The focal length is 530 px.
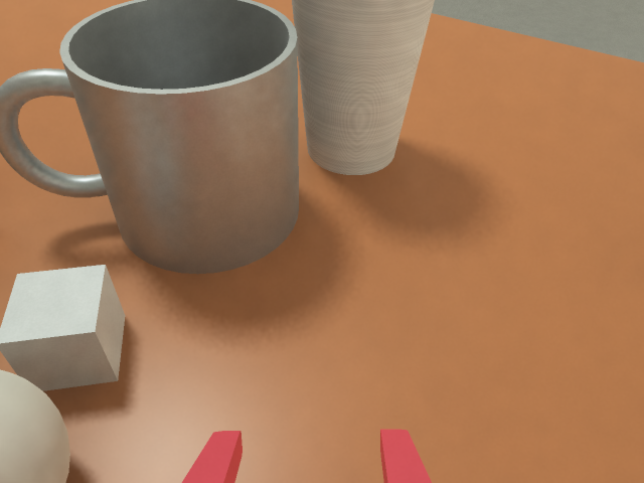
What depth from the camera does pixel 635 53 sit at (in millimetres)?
2280

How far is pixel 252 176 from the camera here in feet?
0.670

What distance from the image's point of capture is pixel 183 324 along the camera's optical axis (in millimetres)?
210

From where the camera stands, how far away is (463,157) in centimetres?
29.5

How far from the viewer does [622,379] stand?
19.7cm

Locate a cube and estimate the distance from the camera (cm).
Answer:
(63, 328), 17.2 cm

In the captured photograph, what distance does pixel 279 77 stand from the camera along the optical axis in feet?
0.620

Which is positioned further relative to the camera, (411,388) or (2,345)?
(411,388)

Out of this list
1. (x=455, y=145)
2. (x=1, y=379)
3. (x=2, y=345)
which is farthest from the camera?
(x=455, y=145)

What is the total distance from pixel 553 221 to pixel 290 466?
17.2cm

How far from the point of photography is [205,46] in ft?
0.803

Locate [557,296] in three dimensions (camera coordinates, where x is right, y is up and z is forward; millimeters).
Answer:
(100, -23, 225)

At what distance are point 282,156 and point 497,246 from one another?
4.28 inches

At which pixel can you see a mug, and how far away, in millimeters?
[178,145], 183 millimeters

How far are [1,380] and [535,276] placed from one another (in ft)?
0.663

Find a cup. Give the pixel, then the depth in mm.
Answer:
[357,76], 237 mm

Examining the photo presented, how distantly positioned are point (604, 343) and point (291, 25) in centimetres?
17.5

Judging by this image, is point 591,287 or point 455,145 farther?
point 455,145

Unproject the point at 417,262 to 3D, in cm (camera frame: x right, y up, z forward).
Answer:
(4.2, -0.9, 23.8)

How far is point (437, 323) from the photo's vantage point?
21.4cm
